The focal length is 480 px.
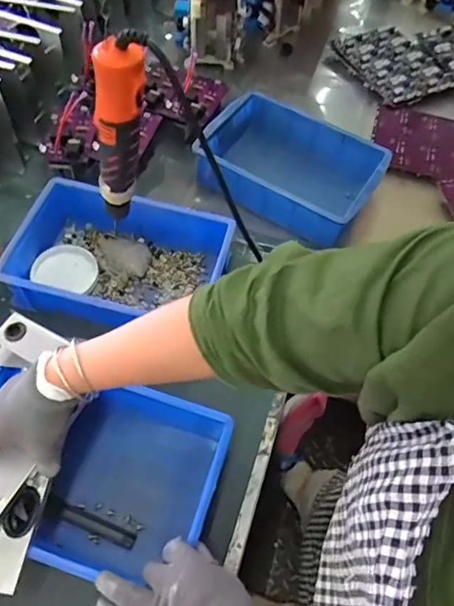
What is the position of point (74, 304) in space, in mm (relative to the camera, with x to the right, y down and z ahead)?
(-210, 2, 656)

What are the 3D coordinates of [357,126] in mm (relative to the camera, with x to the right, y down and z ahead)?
(277, -374, 1011)

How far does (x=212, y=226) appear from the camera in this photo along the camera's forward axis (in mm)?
727

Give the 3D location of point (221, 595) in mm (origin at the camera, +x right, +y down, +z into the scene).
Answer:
(-5, 265, 436)

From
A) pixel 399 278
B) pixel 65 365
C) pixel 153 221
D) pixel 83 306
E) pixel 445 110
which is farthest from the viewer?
pixel 445 110

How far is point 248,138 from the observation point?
843 mm

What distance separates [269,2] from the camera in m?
0.992

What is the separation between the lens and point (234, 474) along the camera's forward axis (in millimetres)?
616

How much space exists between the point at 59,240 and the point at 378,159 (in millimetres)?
553

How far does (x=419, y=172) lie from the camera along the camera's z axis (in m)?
0.885

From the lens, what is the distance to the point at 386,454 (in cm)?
28.9

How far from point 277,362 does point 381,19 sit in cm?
105.9

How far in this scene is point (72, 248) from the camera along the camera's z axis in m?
0.740

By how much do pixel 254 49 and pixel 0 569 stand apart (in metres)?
1.045

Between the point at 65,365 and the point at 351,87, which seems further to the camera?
the point at 351,87

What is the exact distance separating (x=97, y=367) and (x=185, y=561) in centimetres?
20.4

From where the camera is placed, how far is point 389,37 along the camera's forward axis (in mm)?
1054

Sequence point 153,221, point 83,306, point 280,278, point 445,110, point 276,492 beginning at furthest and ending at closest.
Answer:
point 276,492 → point 445,110 → point 153,221 → point 83,306 → point 280,278

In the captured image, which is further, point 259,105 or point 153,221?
point 259,105

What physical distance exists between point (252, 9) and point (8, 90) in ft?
1.891

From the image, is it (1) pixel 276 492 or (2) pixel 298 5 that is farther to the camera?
(1) pixel 276 492

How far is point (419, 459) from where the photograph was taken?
260 millimetres

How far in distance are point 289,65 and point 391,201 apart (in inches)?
15.09
